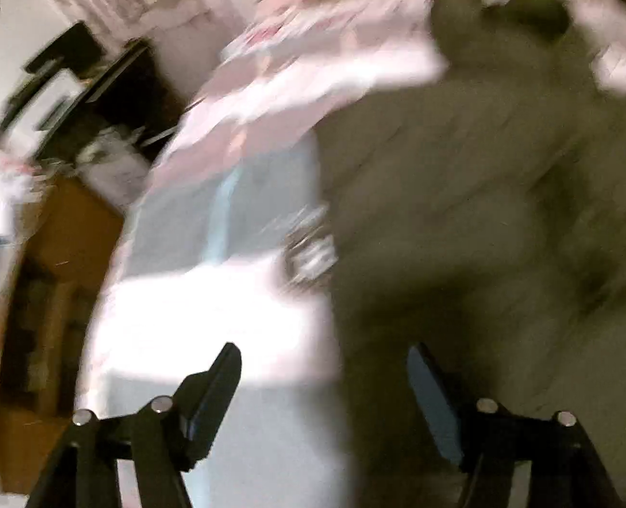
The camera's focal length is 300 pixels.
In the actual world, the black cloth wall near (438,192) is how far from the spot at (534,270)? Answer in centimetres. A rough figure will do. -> black cloth wall not found
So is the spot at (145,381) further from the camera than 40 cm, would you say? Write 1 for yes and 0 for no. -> 0
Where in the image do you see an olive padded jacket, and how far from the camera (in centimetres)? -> (516,253), 19 cm
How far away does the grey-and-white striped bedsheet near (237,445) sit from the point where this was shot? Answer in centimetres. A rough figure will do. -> 21
